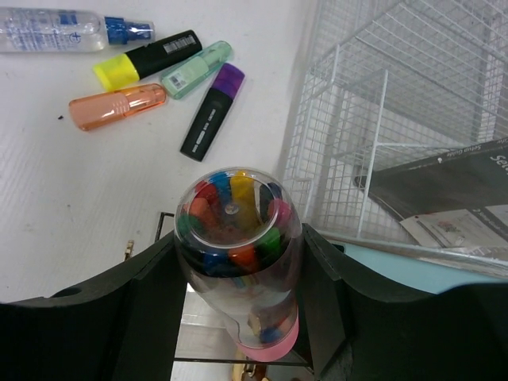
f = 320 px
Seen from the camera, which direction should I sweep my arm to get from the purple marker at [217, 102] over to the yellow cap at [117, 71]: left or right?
left
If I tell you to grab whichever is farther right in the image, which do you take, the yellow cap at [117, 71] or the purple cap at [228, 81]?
the purple cap
